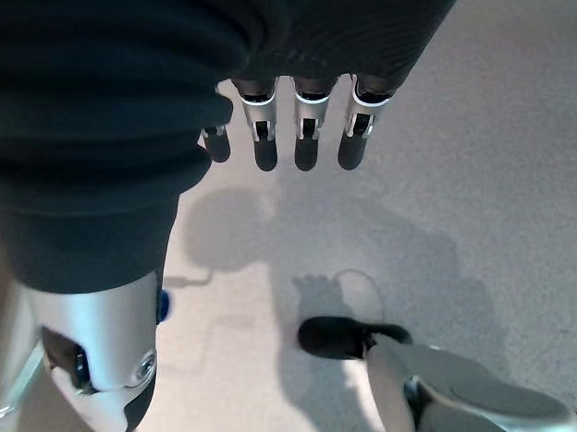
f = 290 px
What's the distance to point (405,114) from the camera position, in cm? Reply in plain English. The camera sees point (405,114) at a depth of 62.9 centimetres.
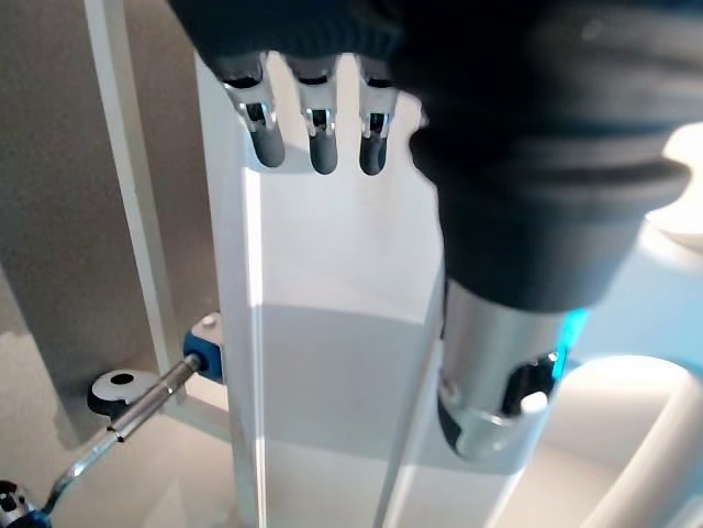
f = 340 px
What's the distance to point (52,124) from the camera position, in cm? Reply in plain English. The camera sees point (52,124) at a depth of 43.2 centimetres.
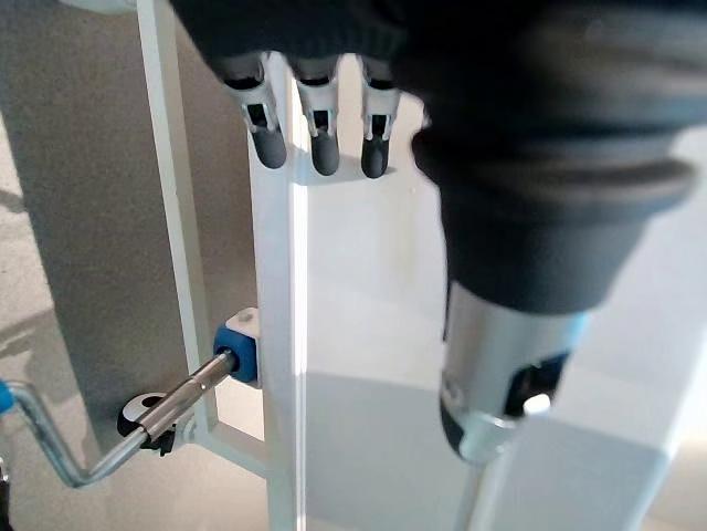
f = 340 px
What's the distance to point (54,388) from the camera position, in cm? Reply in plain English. The camera sees point (54,388) at a depth of 48.0 centimetres.
